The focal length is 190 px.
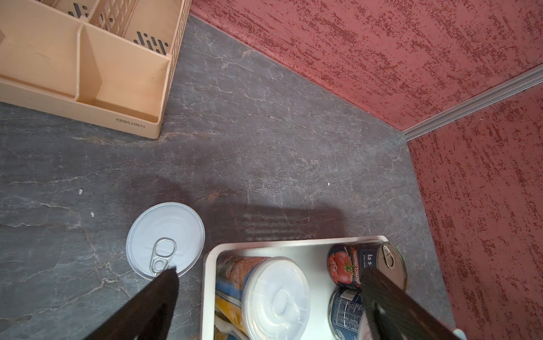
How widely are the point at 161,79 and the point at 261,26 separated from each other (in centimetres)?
30.4

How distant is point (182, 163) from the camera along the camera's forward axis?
29.6 cm

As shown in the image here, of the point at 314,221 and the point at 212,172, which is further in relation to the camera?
the point at 314,221

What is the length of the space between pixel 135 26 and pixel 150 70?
15.2 cm

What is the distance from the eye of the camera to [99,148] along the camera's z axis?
0.249m

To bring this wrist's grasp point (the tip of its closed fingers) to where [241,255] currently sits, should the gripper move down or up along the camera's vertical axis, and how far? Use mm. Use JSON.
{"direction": "down", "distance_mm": 55}

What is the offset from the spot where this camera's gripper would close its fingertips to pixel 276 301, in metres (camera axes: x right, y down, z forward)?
(0.006, 0.053, 0.065)

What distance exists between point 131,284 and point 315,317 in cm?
28.7

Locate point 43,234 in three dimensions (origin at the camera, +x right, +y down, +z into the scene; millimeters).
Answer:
(-241, 66, 202)

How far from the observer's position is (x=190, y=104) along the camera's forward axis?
0.333 m

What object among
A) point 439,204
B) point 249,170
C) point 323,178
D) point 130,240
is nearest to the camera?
point 130,240

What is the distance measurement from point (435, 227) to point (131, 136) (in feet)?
2.965

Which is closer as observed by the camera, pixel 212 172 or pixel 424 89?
pixel 212 172

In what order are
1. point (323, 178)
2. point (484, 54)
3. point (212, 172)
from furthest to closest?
point (484, 54), point (323, 178), point (212, 172)

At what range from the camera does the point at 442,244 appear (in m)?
0.643

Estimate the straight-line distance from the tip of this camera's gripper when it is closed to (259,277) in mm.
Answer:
72

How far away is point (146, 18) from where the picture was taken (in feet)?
1.108

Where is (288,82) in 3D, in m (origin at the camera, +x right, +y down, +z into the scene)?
(0.049, -0.206, 0.489)

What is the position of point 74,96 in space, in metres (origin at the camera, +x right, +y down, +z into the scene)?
(-0.229, -0.080, 0.223)

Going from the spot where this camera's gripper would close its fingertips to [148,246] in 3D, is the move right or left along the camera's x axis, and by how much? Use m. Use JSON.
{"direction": "left", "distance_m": 0.125}

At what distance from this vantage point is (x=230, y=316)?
182 millimetres

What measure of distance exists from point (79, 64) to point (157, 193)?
15.8cm

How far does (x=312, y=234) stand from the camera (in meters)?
0.380

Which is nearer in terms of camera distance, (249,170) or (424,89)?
(249,170)

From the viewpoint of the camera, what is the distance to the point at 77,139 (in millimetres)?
240

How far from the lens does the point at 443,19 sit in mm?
426

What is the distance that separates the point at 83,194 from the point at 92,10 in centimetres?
19.5
